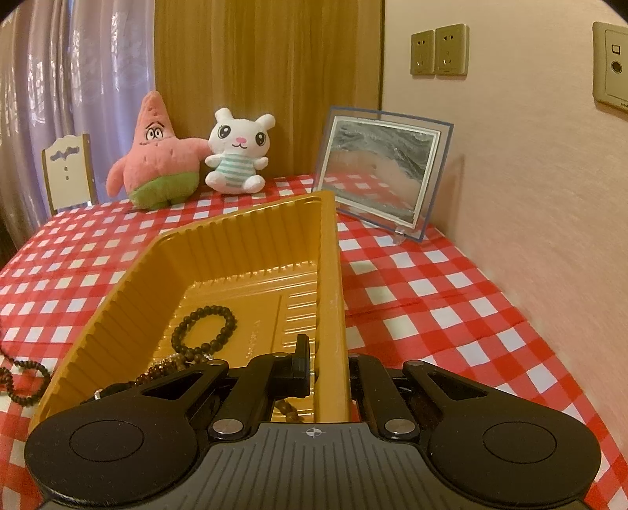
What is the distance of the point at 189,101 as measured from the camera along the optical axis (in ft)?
1.639

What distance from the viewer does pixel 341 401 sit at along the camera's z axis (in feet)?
0.289

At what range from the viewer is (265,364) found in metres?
0.089

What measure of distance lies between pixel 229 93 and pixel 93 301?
18.63 inches

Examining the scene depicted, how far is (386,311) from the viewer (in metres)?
0.286

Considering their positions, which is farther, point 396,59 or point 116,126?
point 116,126

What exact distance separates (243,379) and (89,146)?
1.645 meters

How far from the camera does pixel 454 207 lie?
0.399 m

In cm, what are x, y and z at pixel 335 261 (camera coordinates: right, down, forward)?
(1.2, -0.5, 16.1)

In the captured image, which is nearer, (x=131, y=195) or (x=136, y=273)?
(x=136, y=273)

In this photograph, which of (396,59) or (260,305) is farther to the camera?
(396,59)

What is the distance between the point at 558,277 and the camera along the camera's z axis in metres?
0.220

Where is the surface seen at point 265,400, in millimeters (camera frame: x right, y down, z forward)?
(-12, 33, 69)

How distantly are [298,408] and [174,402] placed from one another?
109 mm

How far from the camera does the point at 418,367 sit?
0.083 meters

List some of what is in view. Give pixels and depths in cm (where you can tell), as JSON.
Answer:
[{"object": "dark bead bracelet", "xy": [204, 330]}, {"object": "pink star plush", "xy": [157, 156], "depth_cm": 45.3}, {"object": "tray", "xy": [220, 250], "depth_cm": 27.7}, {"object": "white bunny plush", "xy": [238, 150], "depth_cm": 50.4}, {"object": "small chair", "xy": [69, 172]}]

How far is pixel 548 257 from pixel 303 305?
0.837ft

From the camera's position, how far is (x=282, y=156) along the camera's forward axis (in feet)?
2.014
